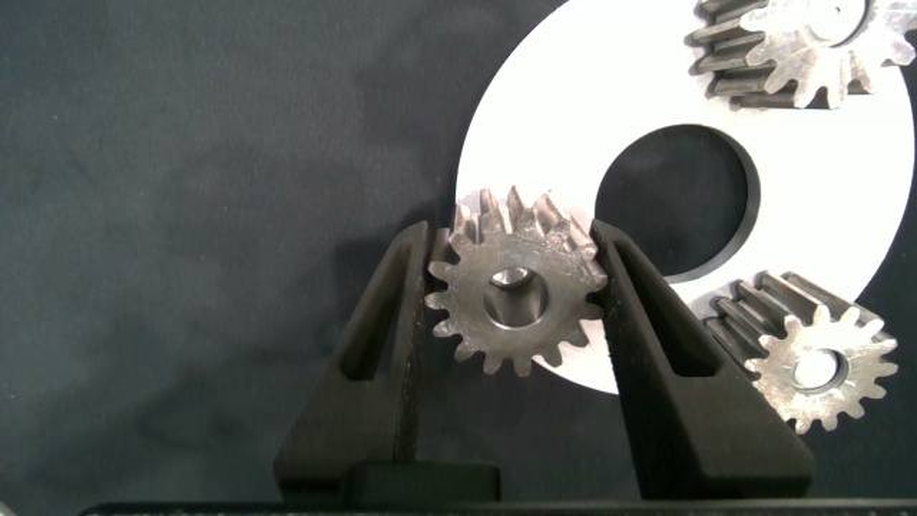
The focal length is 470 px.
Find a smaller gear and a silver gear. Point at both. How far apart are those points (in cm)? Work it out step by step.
Smaller gear: pixel (807, 341), depth ≈ 12.2 cm
Silver gear: pixel (510, 248), depth ≈ 10.0 cm
Difference in the image plane ≈ 8.4 cm
Depth difference = 12.2 - 10.0 = 2.2 cm
Straight-line distance = √(difference in the image plane² + depth difference²) = √(8.4² + 2.2²) = 8.7 cm
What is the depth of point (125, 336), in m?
0.176
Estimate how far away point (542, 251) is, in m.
0.100
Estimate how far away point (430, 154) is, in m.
0.147
